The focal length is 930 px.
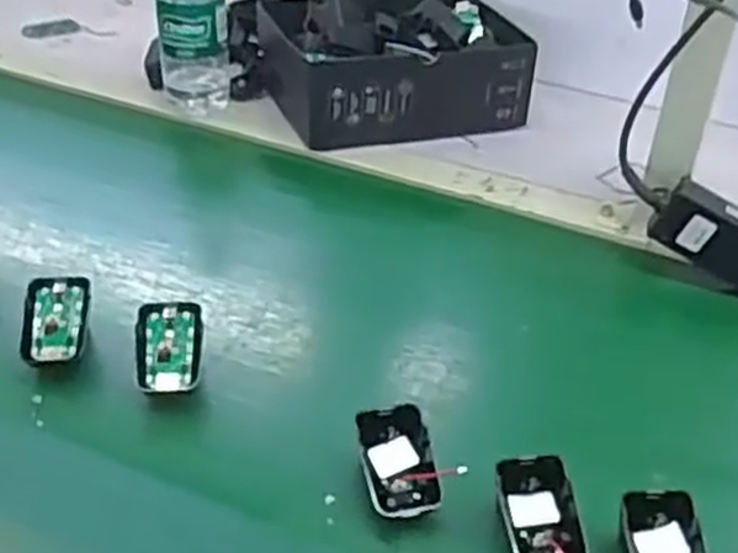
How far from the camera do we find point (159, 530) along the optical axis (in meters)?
0.542

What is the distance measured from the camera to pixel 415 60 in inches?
34.84

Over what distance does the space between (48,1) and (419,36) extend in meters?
0.545

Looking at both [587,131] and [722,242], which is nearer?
[722,242]

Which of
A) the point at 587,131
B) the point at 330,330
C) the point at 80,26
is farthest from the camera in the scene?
the point at 80,26

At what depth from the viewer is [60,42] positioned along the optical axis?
110.4 cm

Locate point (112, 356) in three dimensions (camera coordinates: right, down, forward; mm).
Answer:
(-183, 57, 666)

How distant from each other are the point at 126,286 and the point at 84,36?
1.688 feet

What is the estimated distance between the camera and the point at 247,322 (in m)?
0.697

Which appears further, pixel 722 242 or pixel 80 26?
pixel 80 26

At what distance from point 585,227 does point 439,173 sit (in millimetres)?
158

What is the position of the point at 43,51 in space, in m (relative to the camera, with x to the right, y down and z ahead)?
(-0.375, -0.260, 1.080)

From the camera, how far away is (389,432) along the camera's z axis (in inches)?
22.56

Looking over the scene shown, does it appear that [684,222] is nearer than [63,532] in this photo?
No

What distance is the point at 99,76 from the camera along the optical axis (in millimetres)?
1022

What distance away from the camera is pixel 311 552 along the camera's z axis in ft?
1.758

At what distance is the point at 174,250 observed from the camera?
2.552 ft

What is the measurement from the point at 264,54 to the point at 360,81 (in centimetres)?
15.6

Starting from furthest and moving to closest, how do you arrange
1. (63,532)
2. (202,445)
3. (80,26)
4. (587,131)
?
1. (80,26)
2. (587,131)
3. (202,445)
4. (63,532)

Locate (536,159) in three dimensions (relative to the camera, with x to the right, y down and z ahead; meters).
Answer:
(0.165, -0.115, 0.909)

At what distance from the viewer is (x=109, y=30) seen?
114.1 centimetres

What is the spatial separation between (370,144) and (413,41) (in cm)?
12.6

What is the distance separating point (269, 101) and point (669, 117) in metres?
0.431
